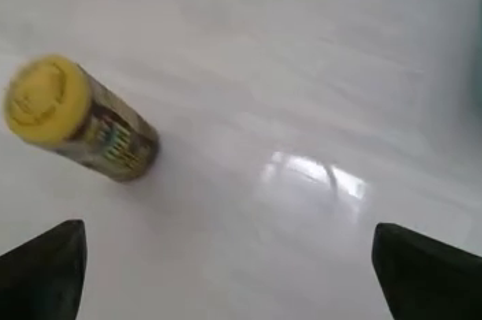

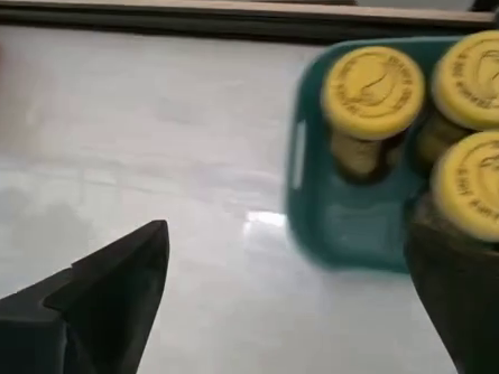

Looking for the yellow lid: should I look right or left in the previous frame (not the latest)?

left

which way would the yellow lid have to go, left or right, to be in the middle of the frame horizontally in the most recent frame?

left

